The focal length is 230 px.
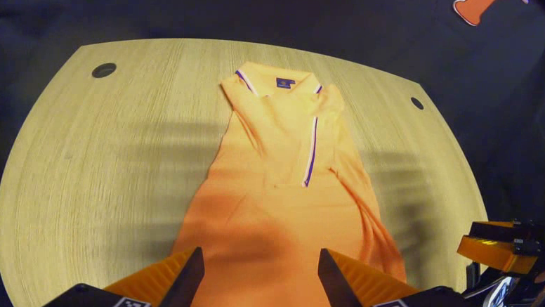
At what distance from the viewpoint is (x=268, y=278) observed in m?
0.233

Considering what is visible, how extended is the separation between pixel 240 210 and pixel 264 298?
0.133 metres

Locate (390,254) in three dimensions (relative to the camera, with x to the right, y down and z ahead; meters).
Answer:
(0.185, 0.175, 0.280)

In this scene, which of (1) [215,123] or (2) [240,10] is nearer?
(1) [215,123]

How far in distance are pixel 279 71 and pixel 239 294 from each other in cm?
46.0

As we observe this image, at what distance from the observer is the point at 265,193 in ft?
0.972

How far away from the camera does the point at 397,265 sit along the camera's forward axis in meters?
0.272

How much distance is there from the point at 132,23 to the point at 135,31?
3.0cm

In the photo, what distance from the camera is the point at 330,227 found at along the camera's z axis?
29.2cm

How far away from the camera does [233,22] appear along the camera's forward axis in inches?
17.65

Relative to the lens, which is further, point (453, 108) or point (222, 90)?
point (453, 108)

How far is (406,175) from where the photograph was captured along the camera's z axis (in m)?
0.397

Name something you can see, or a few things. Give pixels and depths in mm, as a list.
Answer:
- orange polo shirt [270, 205]: 289 mm
- wooden table [94, 170]: 244 mm

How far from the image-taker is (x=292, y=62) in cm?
51.2

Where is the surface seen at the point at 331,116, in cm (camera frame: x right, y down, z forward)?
(11.4, -8.0, 41.5)

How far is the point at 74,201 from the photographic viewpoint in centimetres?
20.9

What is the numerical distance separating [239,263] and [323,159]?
0.216 metres

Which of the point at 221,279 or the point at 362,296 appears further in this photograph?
the point at 221,279
